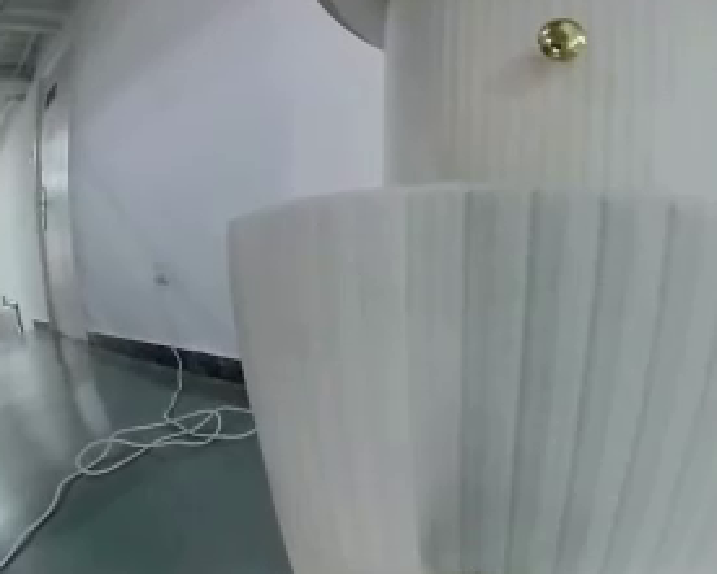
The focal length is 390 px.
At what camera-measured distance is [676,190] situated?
0.200 metres

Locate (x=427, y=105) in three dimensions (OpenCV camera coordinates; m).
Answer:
(0.045, -0.136, 0.293)

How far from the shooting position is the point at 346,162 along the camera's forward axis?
41.45 inches

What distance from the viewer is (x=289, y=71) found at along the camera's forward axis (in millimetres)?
1161

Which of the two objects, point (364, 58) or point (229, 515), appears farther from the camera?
point (364, 58)

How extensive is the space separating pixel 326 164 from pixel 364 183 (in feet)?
0.467

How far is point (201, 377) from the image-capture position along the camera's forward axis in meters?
1.566

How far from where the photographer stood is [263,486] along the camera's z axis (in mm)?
812

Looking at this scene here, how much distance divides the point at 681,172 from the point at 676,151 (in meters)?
0.013

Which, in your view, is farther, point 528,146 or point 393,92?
point 393,92

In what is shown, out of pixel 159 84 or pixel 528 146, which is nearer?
pixel 528 146

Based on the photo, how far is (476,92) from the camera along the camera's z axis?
259mm

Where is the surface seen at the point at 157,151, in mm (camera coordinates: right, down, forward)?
(-829, -574, 1660)

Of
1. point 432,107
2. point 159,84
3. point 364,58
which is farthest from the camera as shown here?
point 159,84

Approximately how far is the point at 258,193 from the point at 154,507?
0.912 metres

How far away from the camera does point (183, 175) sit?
1.542 metres

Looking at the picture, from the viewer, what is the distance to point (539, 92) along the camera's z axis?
9.01 inches

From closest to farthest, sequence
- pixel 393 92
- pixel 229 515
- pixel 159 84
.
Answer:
pixel 393 92, pixel 229 515, pixel 159 84

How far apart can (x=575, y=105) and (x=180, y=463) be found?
1.085 m

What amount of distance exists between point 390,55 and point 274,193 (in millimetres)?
936

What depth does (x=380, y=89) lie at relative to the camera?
3.192 feet

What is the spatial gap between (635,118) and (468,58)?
11.7 centimetres

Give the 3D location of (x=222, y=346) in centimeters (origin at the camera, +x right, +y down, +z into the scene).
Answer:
(-51.7, 20.7, 150.6)
